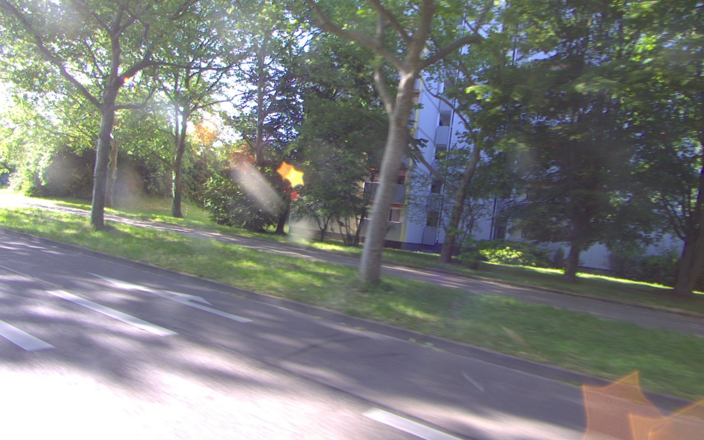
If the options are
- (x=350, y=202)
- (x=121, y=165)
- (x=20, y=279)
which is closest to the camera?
(x=20, y=279)

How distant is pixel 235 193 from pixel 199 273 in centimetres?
1557

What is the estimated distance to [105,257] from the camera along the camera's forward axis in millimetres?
11723

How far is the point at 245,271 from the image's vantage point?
10.1m

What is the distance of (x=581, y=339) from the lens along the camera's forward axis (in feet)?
23.6

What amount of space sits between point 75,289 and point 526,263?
84.1 feet

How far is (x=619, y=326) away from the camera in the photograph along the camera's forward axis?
8329 mm

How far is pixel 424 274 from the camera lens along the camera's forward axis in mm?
14556

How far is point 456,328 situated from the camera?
720cm

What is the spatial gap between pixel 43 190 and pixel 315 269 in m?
39.5

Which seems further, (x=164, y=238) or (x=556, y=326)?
(x=164, y=238)

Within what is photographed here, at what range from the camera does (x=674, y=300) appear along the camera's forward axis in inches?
595

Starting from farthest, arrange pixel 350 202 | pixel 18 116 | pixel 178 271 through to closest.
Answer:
pixel 18 116 > pixel 350 202 > pixel 178 271

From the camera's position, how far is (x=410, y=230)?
33.1 meters

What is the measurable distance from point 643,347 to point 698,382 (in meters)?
1.46

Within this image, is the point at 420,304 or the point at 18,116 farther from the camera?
the point at 18,116

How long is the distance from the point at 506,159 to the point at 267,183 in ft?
48.2

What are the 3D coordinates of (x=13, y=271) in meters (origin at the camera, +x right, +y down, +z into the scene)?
(-6.71, 0.98, 8.37)

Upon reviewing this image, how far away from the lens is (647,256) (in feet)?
86.7

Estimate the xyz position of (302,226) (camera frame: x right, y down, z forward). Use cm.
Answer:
(-419, 55, 3623)

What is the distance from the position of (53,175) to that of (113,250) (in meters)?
33.7

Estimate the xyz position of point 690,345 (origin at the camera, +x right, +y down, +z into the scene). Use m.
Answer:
(5.86, 2.10, 7.31)

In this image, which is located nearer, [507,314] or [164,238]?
[507,314]
